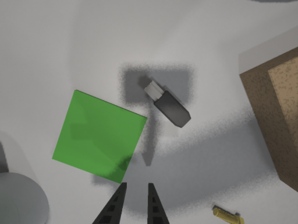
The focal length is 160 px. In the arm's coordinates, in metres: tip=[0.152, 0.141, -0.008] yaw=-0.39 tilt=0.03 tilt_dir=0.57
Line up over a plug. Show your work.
Plug: pixel (168, 105)
Where the gripper would land: (139, 172)
Error right in the picture ≈ 0.026 m
Error up in the picture ≈ 0.071 m
Picture right, in the arm's axes = (cos(yaw), sin(yaw)) = (cos(-0.39), sin(-0.39)) = (0.925, -0.380)
Picture up, in the arm's axes = (-sin(yaw), cos(yaw)) = (0.380, 0.925)
Move = error right · picture right + error up · picture up = 0.026 · (0.925, -0.380) + 0.071 · (0.380, 0.925) = (0.051, 0.056) m
Goal = tip + move = (0.152, 0.141) + (0.051, 0.056) = (0.203, 0.197) m
Distance to move = √(0.051² + 0.056²) = 0.076 m
Lined up to begin with (within 0.02 m)? 0.076 ≥ 0.02, so no
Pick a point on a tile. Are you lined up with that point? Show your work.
Tile: pixel (98, 136)
Where the gripper would land: (139, 172)
Error right in the picture ≈ -0.039 m
Error up in the picture ≈ 0.039 m
Picture right, in the arm's axes = (cos(yaw), sin(yaw)) = (cos(-0.39), sin(-0.39)) = (0.925, -0.380)
Picture up, in the arm's axes = (-sin(yaw), cos(yaw)) = (0.380, 0.925)
Move = error right · picture right + error up · picture up = -0.039 · (0.925, -0.380) + 0.039 · (0.380, 0.925) = (-0.021, 0.051) m
Goal = tip + move = (0.152, 0.141) + (-0.021, 0.051) = (0.131, 0.192) m
Distance to move = √((-0.021)² + 0.051²) = 0.055 m
Lined up (within 0.02 m)? 0.055 ≥ 0.02, so no
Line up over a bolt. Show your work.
Bolt: pixel (227, 217)
Where the gripper would land: (139, 172)
Error right in the picture ≈ 0.091 m
Error up in the picture ≈ -0.042 m
Picture right, in the arm's axes = (cos(yaw), sin(yaw)) = (cos(-0.39), sin(-0.39)) = (0.925, -0.380)
Picture up, in the arm's axes = (-sin(yaw), cos(yaw)) = (0.380, 0.925)
Move = error right · picture right + error up · picture up = 0.091 · (0.925, -0.380) + (-0.042) · (0.380, 0.925) = (0.068, -0.073) m
Goal = tip + move = (0.152, 0.141) + (0.068, -0.073) = (0.220, 0.068) m
Distance to move = √(0.068² + (-0.073)²) = 0.100 m
Lined up to begin with (within 0.02 m)? 0.100 ≥ 0.02, so no
